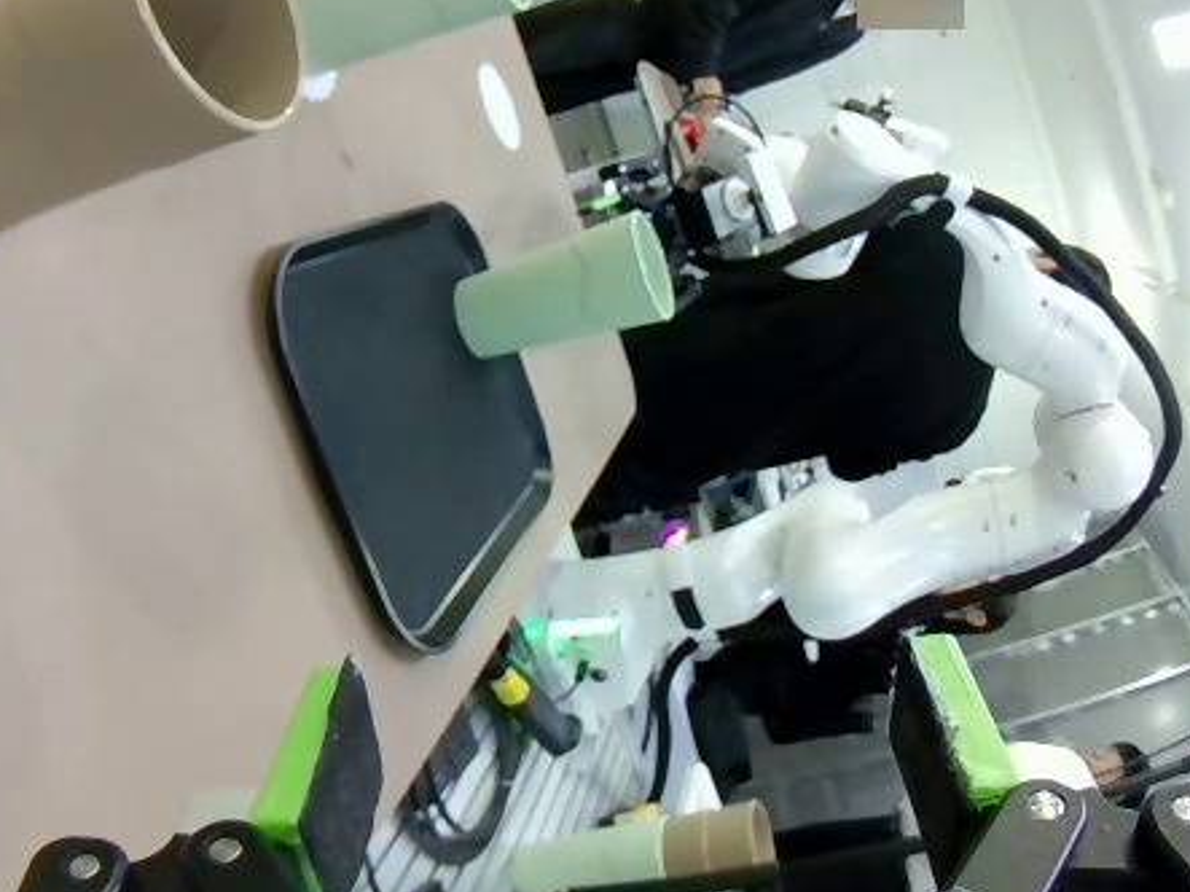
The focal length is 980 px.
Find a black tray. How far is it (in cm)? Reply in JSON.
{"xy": [428, 439], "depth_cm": 66.3}
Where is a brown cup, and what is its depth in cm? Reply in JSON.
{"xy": [141, 49], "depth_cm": 23.4}
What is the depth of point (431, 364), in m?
0.701
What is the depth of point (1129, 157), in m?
3.790
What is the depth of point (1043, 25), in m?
4.289
